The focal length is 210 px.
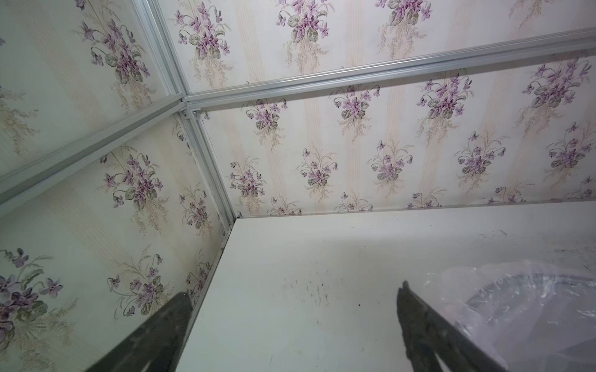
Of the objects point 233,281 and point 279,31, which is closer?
point 279,31

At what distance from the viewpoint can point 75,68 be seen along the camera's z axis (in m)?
0.31

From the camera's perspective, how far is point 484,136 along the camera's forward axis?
547 millimetres

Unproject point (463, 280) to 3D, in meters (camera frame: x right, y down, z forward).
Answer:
(0.152, 0.082, 0.188)

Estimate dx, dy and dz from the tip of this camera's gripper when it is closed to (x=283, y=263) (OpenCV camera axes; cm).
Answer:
(-2.9, 14.8, 45.7)

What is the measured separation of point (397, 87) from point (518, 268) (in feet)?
1.42

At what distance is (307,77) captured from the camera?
0.49 metres

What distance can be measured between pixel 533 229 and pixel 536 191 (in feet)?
0.54

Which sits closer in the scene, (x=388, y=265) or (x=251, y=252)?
(x=388, y=265)

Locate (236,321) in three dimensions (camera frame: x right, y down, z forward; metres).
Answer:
(-0.127, 0.283, 0.455)

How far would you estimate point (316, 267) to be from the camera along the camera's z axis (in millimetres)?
530

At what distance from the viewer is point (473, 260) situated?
1.586 ft

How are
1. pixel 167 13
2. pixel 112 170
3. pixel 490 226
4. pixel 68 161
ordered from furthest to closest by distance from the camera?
pixel 490 226, pixel 167 13, pixel 112 170, pixel 68 161

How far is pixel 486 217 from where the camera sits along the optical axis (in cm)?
57.1

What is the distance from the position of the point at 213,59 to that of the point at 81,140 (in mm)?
302

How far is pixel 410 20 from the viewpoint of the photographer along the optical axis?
1.446 ft

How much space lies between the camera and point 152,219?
433mm

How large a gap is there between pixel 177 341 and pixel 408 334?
0.310 ft

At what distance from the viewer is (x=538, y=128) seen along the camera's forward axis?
528mm

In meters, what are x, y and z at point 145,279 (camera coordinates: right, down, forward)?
(-0.294, 0.177, 0.411)

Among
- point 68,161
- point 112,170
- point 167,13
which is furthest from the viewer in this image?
point 167,13

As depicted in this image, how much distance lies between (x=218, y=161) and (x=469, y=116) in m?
0.68

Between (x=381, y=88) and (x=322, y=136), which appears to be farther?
(x=322, y=136)

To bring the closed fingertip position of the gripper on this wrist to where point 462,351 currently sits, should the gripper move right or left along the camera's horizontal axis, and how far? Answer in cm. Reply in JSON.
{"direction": "right", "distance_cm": 5.0}

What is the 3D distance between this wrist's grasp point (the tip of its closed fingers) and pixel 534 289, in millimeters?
223

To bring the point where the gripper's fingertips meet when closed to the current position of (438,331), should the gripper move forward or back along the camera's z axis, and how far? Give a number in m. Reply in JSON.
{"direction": "back", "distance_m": 0.025}

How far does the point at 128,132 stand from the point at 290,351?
0.47 metres
